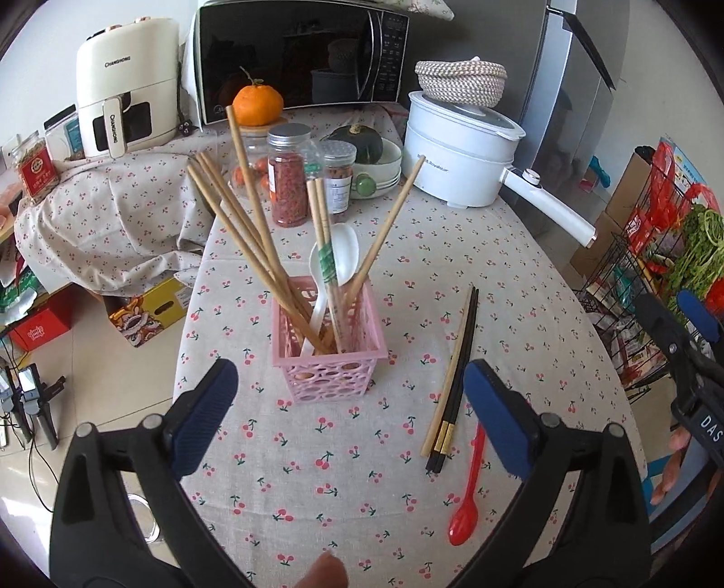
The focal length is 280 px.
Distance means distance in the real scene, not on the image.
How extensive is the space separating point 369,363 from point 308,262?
20.2 centimetres

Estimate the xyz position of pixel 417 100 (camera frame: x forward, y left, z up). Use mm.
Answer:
(396, -118, 319)

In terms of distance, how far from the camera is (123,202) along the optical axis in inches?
15.21

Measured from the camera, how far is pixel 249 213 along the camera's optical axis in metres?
0.42

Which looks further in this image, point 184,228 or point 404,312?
point 184,228

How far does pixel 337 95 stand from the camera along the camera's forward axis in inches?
19.72

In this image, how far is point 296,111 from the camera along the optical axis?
51.7 cm

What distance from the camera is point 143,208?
42.7 cm

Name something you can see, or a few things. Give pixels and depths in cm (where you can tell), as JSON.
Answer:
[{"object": "green squash", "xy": [369, 156], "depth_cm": 43.0}, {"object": "air fryer", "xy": [124, 88]}, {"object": "white spoon", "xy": [340, 260], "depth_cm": 20.6}, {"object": "pink lattice holder", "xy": [330, 357], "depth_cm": 17.5}, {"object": "red spoon", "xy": [469, 496], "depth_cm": 18.6}]

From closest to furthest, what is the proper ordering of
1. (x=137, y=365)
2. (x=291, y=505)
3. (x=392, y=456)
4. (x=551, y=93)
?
(x=291, y=505) < (x=392, y=456) < (x=551, y=93) < (x=137, y=365)

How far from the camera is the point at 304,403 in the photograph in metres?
0.25

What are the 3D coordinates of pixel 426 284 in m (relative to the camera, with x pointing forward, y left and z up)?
(0.363, -0.103, 0.000)

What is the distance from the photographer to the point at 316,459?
0.21m

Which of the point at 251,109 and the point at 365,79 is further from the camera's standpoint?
the point at 365,79

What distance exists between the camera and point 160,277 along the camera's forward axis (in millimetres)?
537

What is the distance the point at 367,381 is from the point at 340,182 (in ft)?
0.87

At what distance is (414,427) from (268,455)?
0.14 m

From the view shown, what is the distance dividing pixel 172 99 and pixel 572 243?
1.61m
